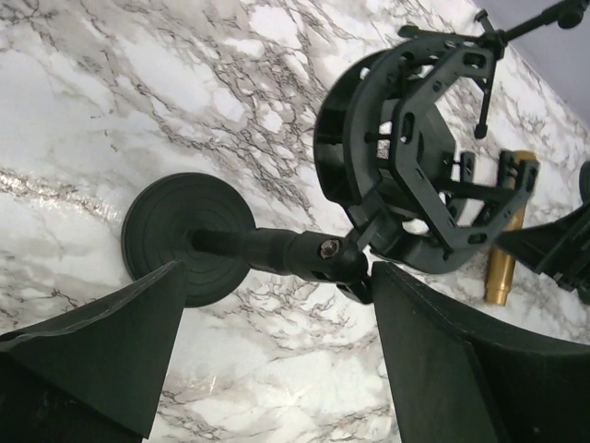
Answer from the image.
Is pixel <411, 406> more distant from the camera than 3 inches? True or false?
true
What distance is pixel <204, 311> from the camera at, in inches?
12.1 inches
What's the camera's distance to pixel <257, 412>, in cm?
32.8 centimetres
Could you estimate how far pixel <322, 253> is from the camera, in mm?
153 millimetres
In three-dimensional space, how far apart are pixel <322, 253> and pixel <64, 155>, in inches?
8.5 inches
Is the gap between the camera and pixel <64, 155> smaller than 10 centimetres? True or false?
false
